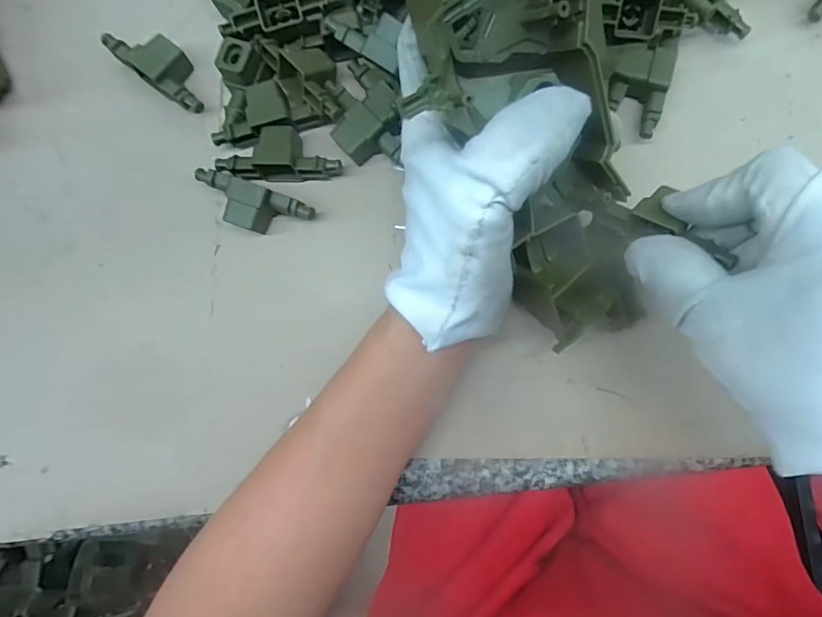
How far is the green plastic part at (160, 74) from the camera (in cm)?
28.3
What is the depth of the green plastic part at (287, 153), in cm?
27.8
